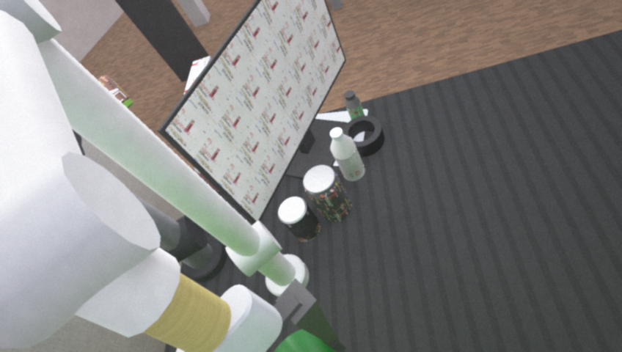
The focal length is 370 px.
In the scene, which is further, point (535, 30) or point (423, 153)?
point (535, 30)

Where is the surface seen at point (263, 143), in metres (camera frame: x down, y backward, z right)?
(-0.079, -0.892, -0.115)

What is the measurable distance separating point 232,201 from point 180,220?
15.8cm

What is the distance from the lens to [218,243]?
99.3 cm

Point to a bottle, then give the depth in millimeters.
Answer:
(346, 155), 908 millimeters

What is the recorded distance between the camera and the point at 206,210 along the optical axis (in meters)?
0.580

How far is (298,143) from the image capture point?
102.4cm

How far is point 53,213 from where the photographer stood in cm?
18.7

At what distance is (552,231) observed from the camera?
75.2cm

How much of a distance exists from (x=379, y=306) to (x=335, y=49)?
0.736 metres

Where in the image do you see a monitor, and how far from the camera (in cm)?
[262,103], 86.2 cm

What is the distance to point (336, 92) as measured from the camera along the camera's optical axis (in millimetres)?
2183

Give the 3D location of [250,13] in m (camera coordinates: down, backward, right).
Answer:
(-0.345, -0.781, -0.129)

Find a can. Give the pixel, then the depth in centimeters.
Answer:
[299, 218], 85.7 centimeters

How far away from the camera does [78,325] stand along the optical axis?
94.2 cm

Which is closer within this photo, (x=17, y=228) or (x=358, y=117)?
(x=17, y=228)

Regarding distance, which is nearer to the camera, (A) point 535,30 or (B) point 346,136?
(B) point 346,136

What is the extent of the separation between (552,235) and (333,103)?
153.8 cm

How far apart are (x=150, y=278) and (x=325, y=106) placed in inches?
77.74

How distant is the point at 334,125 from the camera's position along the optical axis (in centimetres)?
112.2
